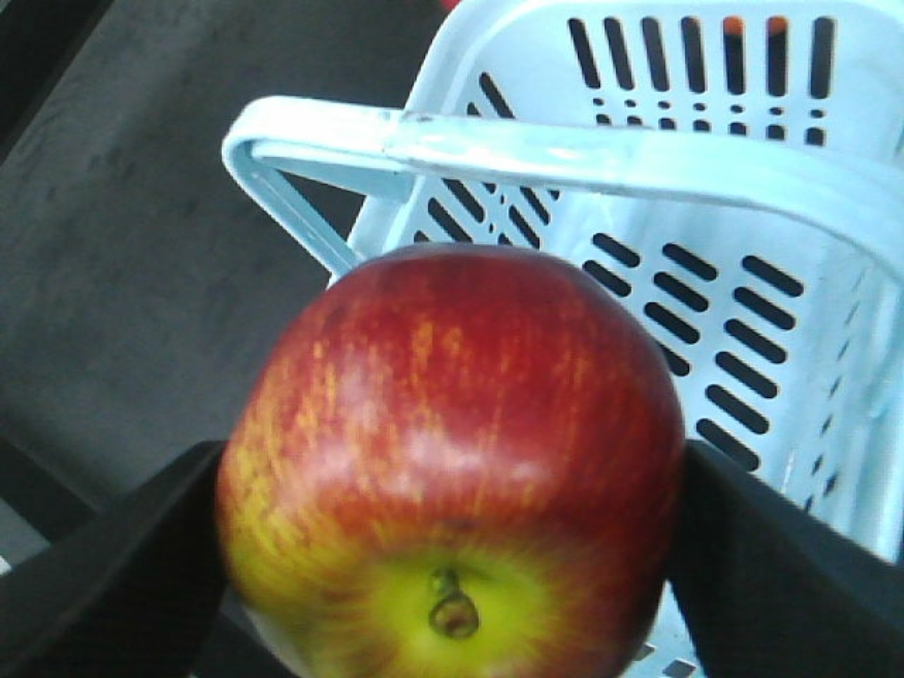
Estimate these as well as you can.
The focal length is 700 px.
**Does the ray from the fingers go within 1 in of the basket at (x=704, y=165)? (yes/no)**
no

**Determine the vertical component, in the gripper camera image, of the apple at (x=449, y=476)'s offset from the gripper's pointing line.**
0.8 in up

**Guess how far the basket at (x=704, y=165) is from the lens.**
~5.7 in

